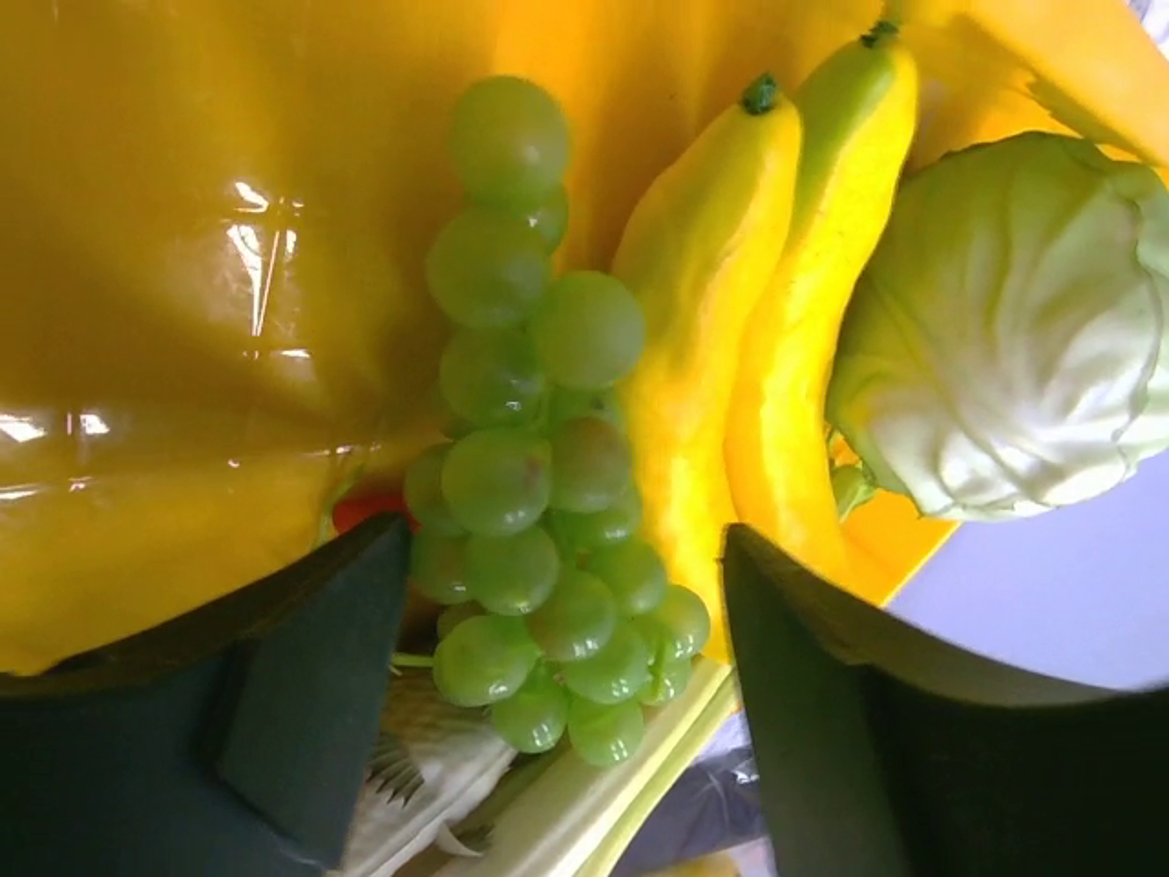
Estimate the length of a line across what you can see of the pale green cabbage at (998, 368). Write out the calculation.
Physical span ≈ 9.2 cm
Edges: (998, 143), (998, 517)
Apparent span = 517 − 143 = 374 px
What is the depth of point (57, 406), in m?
0.108
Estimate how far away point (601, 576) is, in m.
0.145
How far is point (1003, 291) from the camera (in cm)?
15.6
